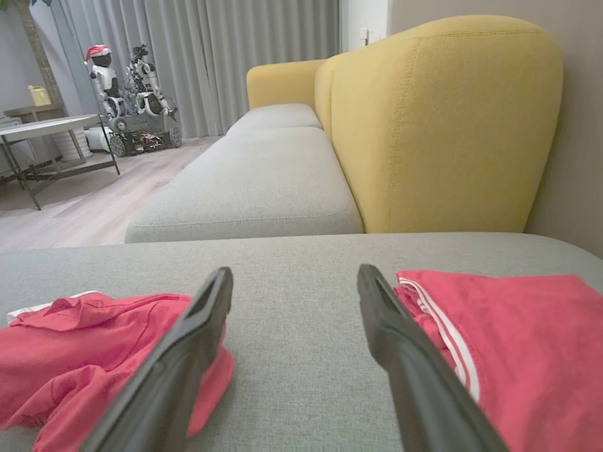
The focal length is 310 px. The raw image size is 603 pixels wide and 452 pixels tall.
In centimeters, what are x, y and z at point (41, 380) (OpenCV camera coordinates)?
(-20.7, 12.2, 22.2)

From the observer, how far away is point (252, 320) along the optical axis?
0.320 metres

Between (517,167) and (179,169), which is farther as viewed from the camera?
(179,169)

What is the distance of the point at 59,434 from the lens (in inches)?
7.08

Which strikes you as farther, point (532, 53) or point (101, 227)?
point (101, 227)

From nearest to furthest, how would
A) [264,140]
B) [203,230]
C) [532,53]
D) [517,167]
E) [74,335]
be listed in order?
[74,335]
[532,53]
[517,167]
[203,230]
[264,140]

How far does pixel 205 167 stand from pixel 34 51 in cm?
325.3

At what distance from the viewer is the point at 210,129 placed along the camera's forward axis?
12.552ft

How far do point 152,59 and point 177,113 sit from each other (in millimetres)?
608

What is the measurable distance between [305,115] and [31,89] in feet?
8.061

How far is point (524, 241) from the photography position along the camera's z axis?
488 millimetres

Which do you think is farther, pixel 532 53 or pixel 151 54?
pixel 151 54

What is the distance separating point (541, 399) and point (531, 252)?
295mm

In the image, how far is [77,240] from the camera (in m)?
1.417

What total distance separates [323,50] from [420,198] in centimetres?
346.7

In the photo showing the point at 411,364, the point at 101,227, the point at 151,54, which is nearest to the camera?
the point at 411,364

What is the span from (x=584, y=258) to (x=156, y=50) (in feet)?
13.424

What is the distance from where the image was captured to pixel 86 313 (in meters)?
0.238

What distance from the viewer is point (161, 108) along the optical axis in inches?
129.17

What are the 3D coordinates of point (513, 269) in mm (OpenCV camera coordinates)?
(271, 56, 396)

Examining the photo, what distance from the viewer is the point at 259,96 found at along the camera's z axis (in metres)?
2.922

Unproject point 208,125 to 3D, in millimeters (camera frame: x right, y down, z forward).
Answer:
(-1134, -1218, 3804)

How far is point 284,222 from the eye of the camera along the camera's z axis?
68.4cm
